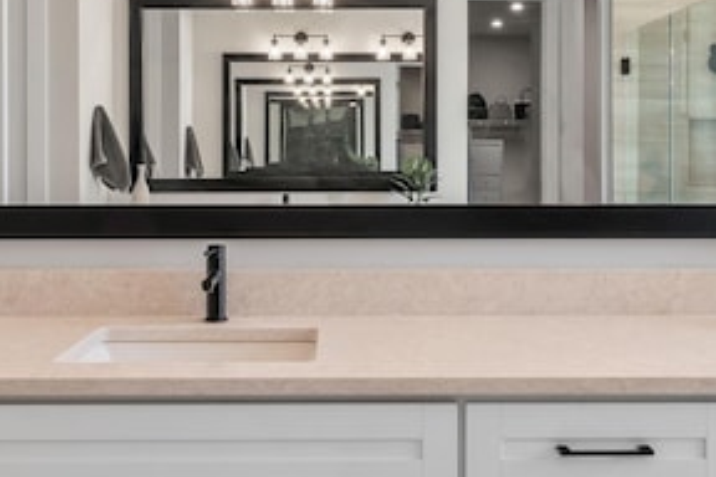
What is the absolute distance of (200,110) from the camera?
204 centimetres

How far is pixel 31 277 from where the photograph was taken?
205cm

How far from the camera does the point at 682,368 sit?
155 centimetres

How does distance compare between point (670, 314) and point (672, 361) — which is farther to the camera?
point (670, 314)

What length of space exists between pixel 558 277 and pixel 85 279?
3.46ft

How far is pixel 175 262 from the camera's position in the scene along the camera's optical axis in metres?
2.09

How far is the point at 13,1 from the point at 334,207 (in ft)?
2.78

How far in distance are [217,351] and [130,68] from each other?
25.9 inches

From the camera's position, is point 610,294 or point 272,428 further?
point 610,294

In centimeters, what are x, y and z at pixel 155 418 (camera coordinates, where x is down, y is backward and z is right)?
(29, -150, -32)

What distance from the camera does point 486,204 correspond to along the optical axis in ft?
6.83

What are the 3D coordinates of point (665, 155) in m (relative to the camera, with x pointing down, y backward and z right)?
(-0.19, -2.06, 0.69)

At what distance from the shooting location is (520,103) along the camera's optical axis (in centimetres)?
204

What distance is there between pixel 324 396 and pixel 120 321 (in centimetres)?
69

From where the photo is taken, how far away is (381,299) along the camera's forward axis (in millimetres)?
2078

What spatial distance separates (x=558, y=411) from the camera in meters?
1.51

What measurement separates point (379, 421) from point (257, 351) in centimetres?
52

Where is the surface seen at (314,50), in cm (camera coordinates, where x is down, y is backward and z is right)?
(-42, -204, -10)

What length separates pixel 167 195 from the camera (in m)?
2.07

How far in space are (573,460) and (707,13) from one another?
1.09 metres

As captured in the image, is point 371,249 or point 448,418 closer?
point 448,418
